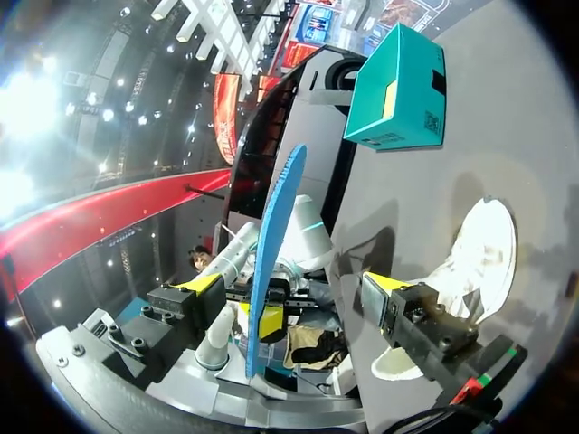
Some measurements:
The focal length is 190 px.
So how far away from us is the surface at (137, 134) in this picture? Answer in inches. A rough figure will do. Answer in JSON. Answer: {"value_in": 129}
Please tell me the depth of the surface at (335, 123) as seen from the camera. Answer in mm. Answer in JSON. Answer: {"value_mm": 2440}
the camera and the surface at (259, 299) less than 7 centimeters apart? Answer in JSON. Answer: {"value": false}
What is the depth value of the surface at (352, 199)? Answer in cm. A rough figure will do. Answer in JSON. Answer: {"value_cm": 84}
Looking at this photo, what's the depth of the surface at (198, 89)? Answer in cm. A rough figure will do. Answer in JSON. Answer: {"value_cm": 407}
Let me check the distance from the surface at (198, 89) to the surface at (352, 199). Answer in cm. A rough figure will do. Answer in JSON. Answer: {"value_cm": 538}
